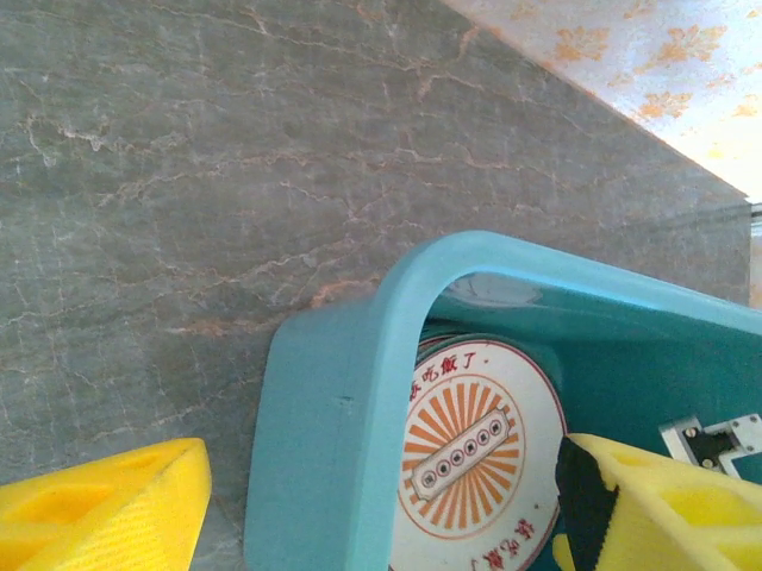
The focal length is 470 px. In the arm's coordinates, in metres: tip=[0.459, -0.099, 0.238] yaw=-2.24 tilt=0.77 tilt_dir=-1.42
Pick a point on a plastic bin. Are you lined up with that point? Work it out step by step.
Plastic bin: at (649, 351)
Spot straight below the gripper: (181, 374)
Gap right in the picture ~ 0.332 m
Gap up in the picture ~ 0.005 m
Picture right, in the arm's axes = (cos(yaw), sin(yaw)) = (cos(-2.24), sin(-2.24)) = (-0.620, -0.784)
Picture up, in the arm's axes = (-sin(yaw), cos(yaw)) = (0.784, -0.620)
Move = gap right * picture right + gap up * picture up = 0.332 * (-0.620, -0.784) + 0.005 * (0.784, -0.620) = (-0.202, -0.263) m
Target = tip + move = (0.459, -0.099) + (-0.202, -0.263) = (0.257, -0.362) m
Distance to move = sqrt((-0.202)**2 + (-0.263)**2) = 0.332 m
Lined up (within 0.02 m)? 0.332 >= 0.02, so no
